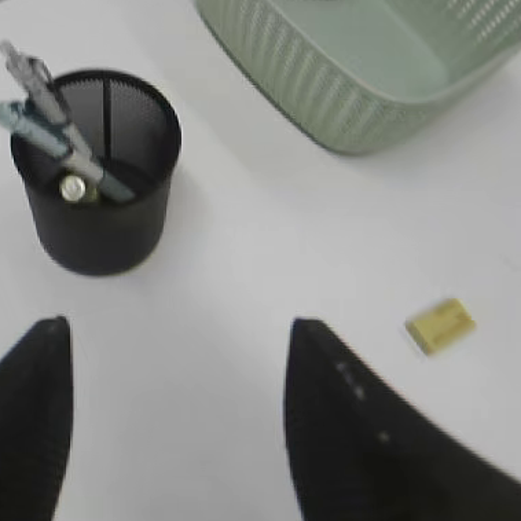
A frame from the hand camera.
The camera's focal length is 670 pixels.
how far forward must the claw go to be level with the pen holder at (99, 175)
19.3 cm
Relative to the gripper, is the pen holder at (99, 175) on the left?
Yes
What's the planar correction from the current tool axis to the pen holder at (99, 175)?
Left 3.3 cm, down 3.5 cm
